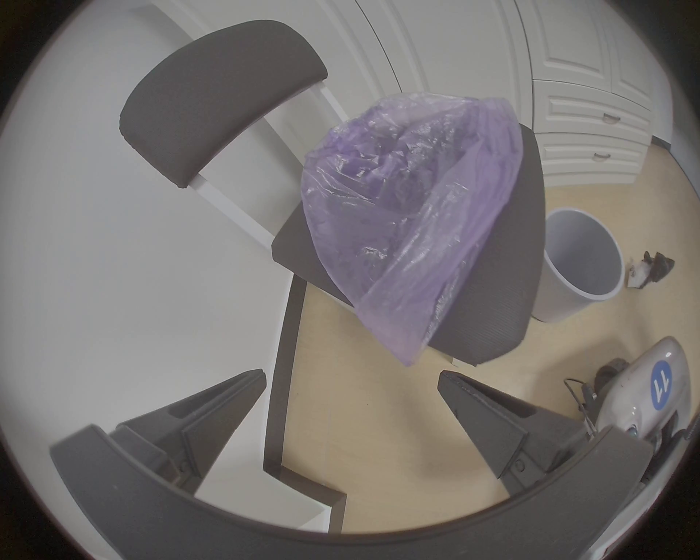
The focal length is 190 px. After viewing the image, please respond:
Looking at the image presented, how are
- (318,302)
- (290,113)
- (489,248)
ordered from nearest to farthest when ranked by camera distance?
(489,248) → (290,113) → (318,302)

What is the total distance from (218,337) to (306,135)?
26.86 inches

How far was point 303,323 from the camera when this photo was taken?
2.559 ft

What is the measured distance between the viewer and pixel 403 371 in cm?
51.7

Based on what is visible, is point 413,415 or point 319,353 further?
point 319,353

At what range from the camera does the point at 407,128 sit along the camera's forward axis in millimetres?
235

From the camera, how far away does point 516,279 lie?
11.5 centimetres

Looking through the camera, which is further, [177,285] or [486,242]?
[177,285]

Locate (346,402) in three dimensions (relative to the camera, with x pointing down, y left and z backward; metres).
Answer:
(0.394, 0.011, -0.548)

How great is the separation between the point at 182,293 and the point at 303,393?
52.3cm

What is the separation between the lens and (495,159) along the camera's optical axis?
13.4 cm

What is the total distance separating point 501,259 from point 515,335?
0.060m

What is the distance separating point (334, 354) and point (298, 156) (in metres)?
0.712

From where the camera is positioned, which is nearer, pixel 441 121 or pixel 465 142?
pixel 465 142

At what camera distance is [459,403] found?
6.8 cm

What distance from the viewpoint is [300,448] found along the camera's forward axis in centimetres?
52.7

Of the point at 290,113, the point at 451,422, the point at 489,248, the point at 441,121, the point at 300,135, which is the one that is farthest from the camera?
the point at 300,135

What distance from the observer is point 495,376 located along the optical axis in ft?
1.283

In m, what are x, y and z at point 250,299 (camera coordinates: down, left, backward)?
(0.063, 0.343, -0.606)

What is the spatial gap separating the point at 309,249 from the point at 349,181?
0.340 ft

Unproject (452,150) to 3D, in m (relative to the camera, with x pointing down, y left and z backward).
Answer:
(-0.157, -0.123, -0.182)

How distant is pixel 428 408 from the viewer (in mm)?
438

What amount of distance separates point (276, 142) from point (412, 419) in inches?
47.59
